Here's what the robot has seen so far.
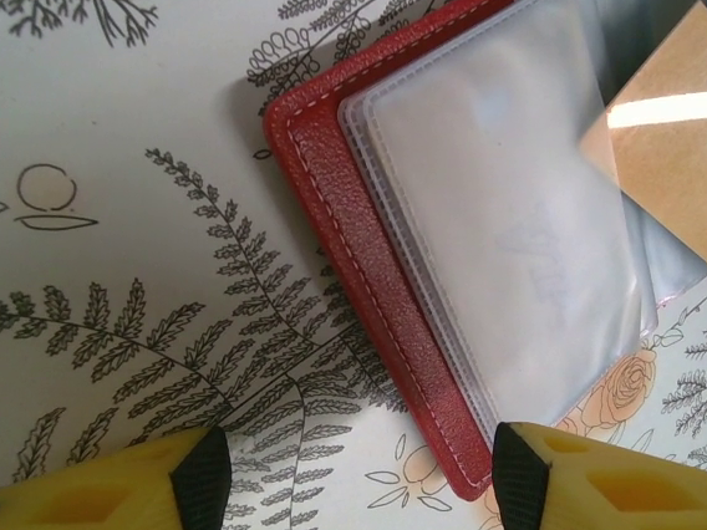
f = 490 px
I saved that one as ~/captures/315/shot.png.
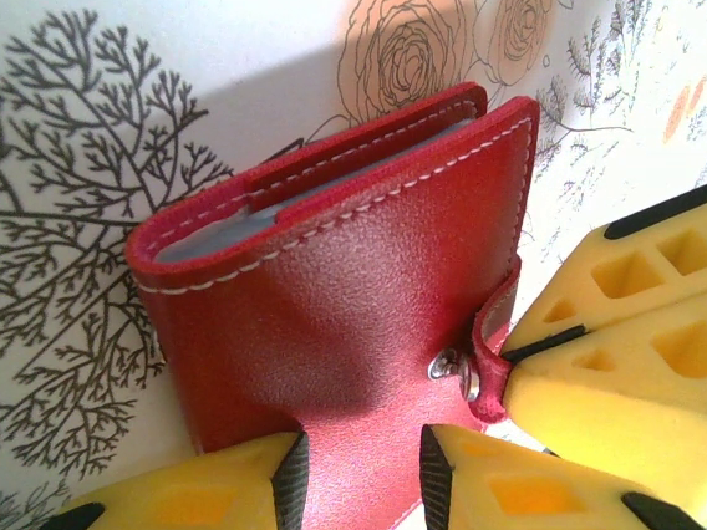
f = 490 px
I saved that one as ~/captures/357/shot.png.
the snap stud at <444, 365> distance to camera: 112 mm
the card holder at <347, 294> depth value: 77 mm
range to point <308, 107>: 75 mm
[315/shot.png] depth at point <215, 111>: 80 mm
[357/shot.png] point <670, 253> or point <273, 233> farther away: point <670, 253>
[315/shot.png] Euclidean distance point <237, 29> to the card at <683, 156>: 102 mm
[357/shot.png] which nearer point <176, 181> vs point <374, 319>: point <176, 181>
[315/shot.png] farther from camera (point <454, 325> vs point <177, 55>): point <454, 325>
